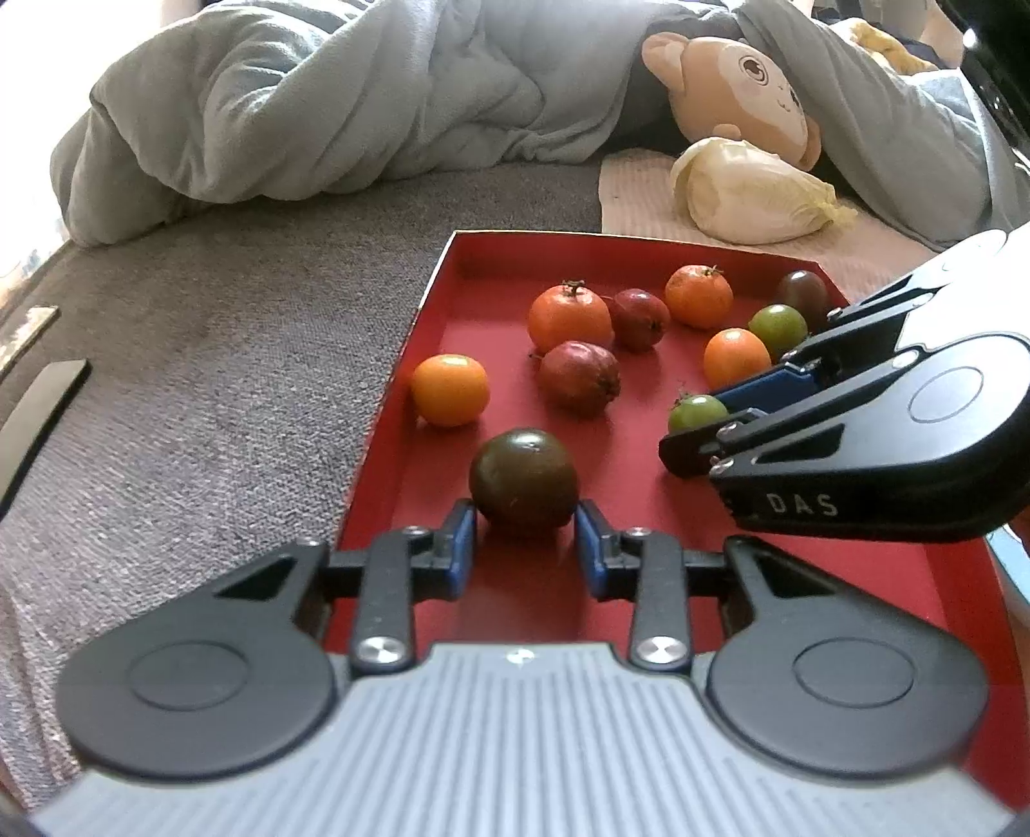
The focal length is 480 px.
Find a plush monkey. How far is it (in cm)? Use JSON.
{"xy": [741, 84], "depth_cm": 35.7}
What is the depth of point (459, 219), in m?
0.362
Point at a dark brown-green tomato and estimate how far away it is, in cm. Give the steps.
Location: (523, 480)
Opposite edges: (468, 483), (578, 483)
Size in the image = 578 - 468 = 110 px
Real size ≈ 3.4 cm
Distance = focal length · real size / size in the image = 480 · 3.4 / 110 = 14.8 cm
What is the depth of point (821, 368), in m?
0.149
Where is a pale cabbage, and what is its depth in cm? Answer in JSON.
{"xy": [754, 194], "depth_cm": 31.0}
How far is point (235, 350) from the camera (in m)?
0.251
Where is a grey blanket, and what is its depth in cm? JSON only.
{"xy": [309, 110], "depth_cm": 29.8}
